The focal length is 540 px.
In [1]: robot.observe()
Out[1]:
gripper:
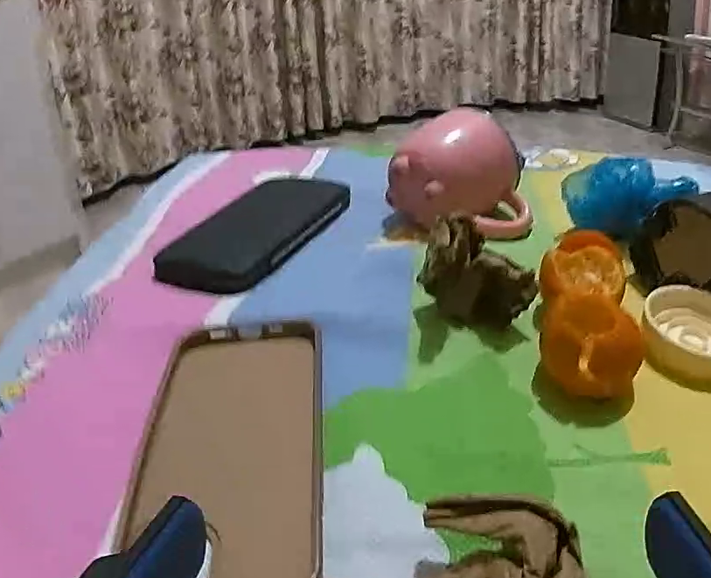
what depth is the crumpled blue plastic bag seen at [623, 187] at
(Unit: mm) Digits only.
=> 307
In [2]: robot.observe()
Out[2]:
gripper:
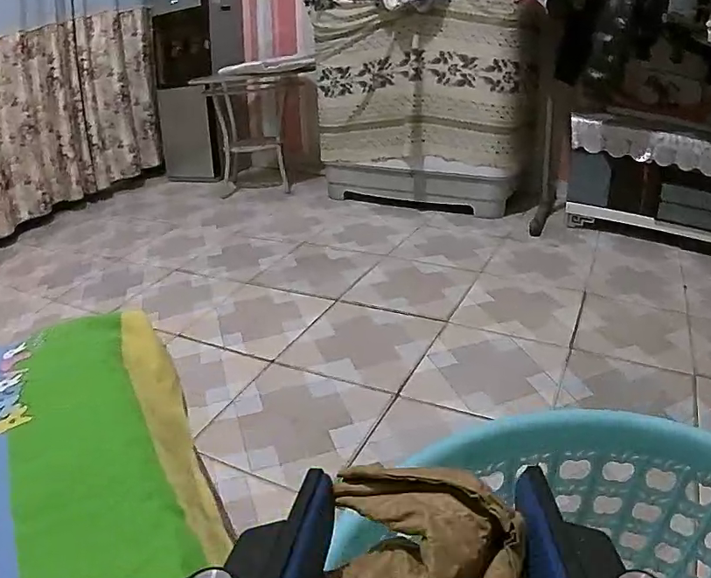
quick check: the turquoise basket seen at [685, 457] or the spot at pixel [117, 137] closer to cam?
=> turquoise basket seen at [685, 457]
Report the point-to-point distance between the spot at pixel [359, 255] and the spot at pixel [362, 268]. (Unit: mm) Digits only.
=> 100
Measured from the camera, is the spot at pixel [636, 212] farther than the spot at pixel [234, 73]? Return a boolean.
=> False
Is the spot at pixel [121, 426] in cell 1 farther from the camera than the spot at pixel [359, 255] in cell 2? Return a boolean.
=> False
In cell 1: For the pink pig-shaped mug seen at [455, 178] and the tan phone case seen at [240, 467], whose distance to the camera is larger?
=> pink pig-shaped mug
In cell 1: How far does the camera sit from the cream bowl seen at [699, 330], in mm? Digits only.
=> 242
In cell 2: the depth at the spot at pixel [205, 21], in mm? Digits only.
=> 2351
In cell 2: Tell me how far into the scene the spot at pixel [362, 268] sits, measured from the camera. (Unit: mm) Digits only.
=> 1597
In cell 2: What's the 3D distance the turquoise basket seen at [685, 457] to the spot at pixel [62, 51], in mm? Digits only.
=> 2829
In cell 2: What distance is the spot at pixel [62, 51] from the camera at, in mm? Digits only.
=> 2175
